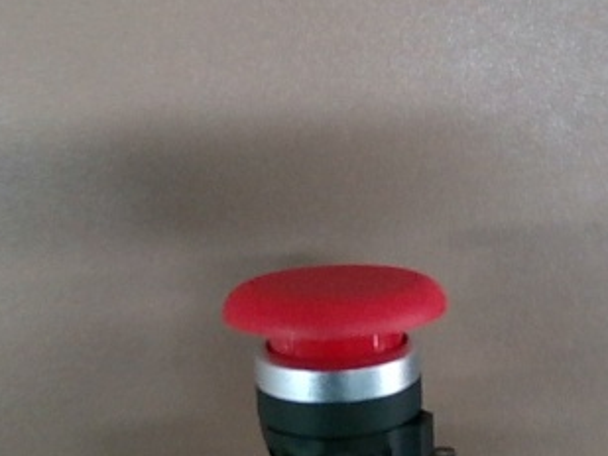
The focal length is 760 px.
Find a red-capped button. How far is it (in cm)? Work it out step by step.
Pixel: (331, 315)
Opposite edges: (225, 317), (435, 317)
Size in the image = 435 − 225 = 210 px
Real size ≈ 3.7 cm
Distance from the camera = focal length × real size / size in the image = 760 × 3.7 / 210 = 13.4 cm
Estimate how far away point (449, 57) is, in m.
0.182
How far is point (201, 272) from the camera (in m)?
0.192
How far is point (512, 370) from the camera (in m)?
0.195
